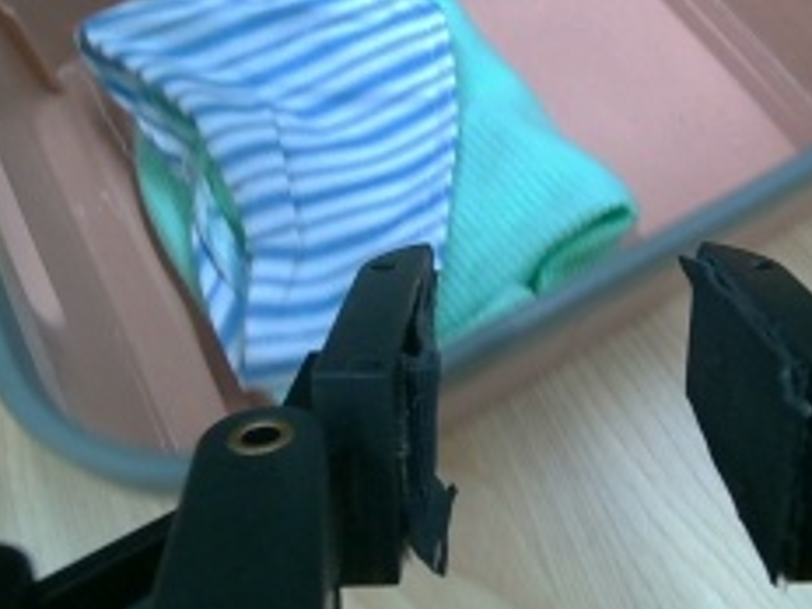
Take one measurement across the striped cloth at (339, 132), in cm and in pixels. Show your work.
Actual size ≈ 8.3 cm
Edges: (193, 202), (452, 79)
Size in the image = sqrt((452 - 193)^2 + (202 - 79)^2) = 287 px
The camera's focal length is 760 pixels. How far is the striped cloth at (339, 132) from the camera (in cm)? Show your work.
Depth = focal length * actual size / size in the image = 760 * 8.3 / 287 = 22.0 cm
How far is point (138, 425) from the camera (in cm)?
19.6
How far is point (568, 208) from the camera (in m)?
0.21
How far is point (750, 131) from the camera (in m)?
0.28
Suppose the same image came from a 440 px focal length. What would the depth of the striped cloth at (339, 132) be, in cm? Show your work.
Depth = focal length * actual size / size in the image = 440 * 8.3 / 287 = 12.7 cm
